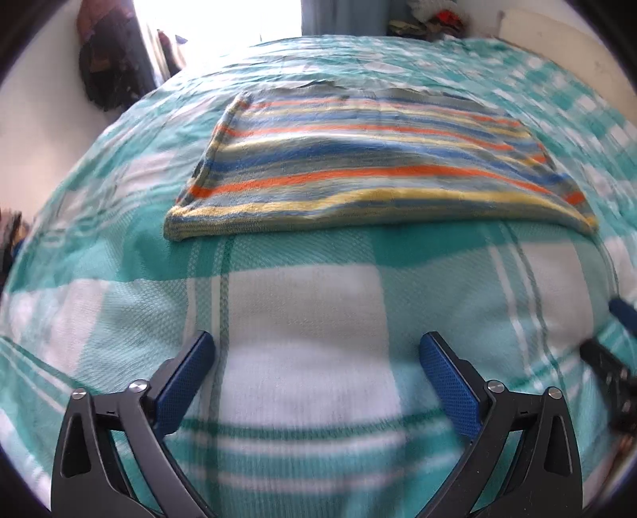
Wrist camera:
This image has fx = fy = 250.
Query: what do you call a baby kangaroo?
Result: a joey
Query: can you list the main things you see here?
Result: bed, checked cover, folded cloth, gripper jaws
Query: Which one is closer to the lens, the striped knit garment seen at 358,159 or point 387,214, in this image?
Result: Point 387,214.
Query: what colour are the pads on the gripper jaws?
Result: dark blue
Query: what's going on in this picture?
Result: a folded piece of striped fabric is lying on a bed with a checked cover, with black gripper jaws reaching in from the bottom.
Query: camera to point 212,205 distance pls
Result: 153 mm.
